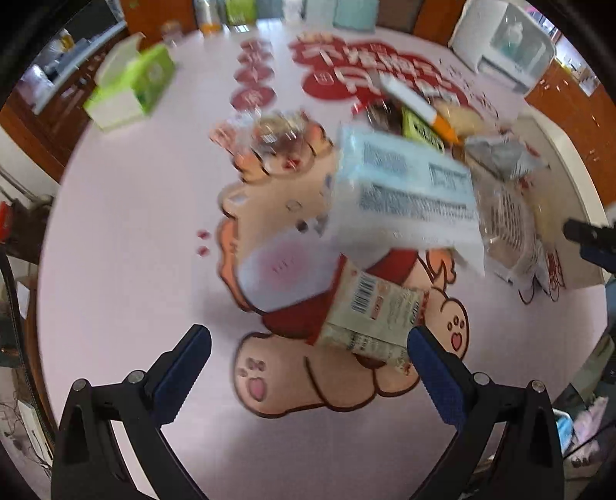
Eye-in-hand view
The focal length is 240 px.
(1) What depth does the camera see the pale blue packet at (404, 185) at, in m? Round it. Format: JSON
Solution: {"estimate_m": 0.17}
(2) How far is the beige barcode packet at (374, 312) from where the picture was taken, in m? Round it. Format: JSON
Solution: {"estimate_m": 0.16}
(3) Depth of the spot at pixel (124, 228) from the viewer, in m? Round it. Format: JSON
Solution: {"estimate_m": 0.18}
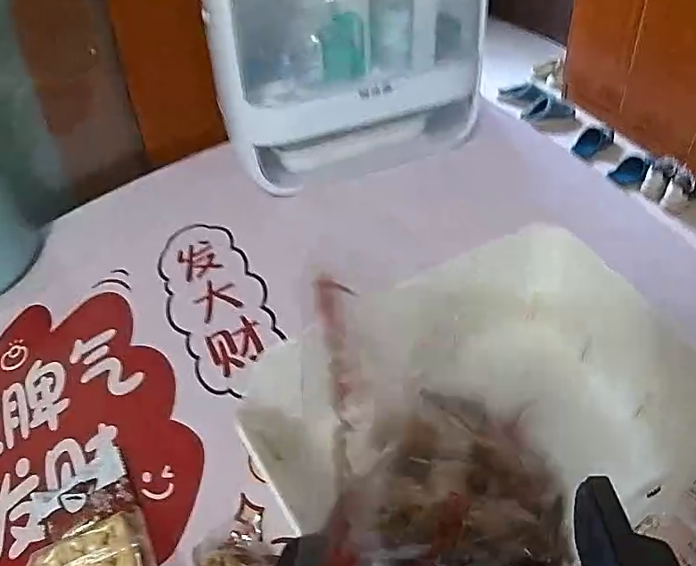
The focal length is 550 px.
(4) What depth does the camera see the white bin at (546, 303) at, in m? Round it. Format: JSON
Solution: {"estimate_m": 0.38}
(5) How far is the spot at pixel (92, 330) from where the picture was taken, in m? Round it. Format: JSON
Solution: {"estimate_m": 0.45}
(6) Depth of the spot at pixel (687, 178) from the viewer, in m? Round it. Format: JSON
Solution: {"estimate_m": 1.55}
